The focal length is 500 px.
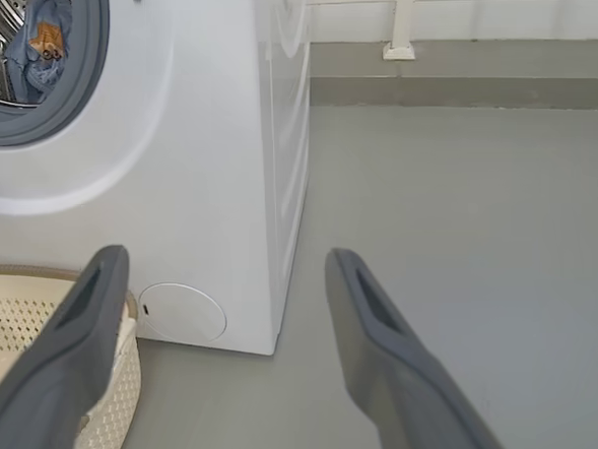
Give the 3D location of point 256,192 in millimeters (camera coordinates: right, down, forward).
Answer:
(-39, -29, 459)

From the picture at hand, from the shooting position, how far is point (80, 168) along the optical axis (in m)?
0.48

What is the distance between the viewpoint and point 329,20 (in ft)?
3.98

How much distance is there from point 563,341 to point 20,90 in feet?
2.36

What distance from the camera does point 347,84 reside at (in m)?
1.16

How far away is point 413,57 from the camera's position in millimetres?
1197

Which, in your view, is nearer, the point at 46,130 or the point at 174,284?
the point at 46,130

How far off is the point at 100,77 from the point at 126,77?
1.15 inches

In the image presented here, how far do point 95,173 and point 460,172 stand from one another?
71.3 cm

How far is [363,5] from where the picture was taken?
119.2 centimetres

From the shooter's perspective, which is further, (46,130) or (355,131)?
(355,131)

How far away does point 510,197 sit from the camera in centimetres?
91.8

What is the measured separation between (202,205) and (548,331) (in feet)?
1.54

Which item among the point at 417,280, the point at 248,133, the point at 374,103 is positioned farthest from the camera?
the point at 374,103

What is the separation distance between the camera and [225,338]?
0.60 m

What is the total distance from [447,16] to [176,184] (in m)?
1.05

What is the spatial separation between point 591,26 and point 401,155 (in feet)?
2.08

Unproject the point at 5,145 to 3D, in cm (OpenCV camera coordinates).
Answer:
(-31.2, -8.2, 48.3)

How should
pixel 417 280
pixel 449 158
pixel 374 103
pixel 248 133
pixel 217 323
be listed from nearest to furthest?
pixel 248 133 → pixel 217 323 → pixel 417 280 → pixel 449 158 → pixel 374 103

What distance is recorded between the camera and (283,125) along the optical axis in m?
0.54

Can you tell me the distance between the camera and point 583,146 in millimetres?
1055

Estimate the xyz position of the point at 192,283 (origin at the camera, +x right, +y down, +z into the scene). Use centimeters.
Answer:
(-11.7, 6.7, 54.6)
